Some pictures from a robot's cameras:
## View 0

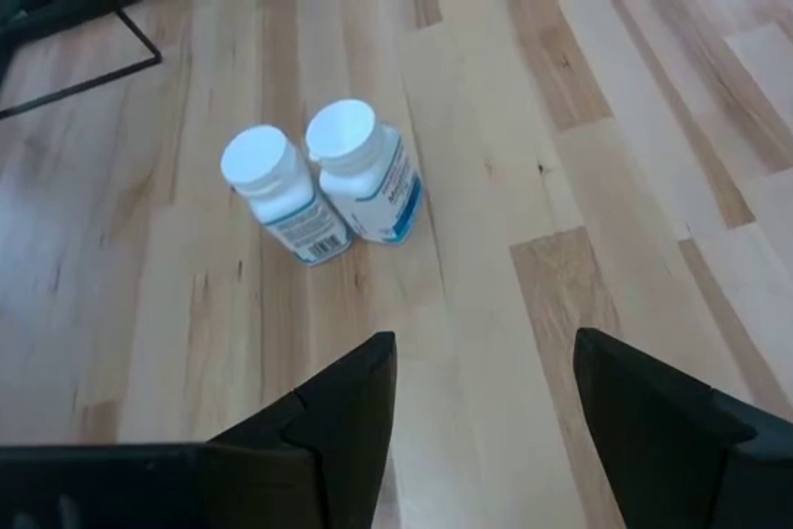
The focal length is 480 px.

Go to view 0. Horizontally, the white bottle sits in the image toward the left.
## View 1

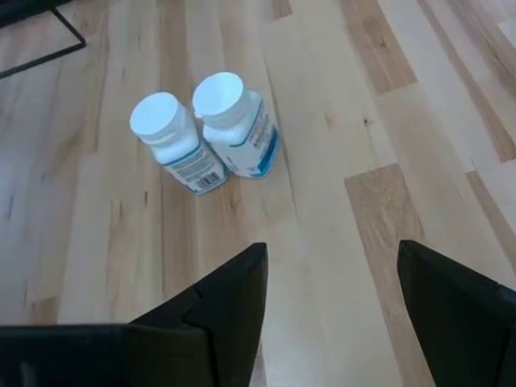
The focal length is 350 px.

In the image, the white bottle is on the left.
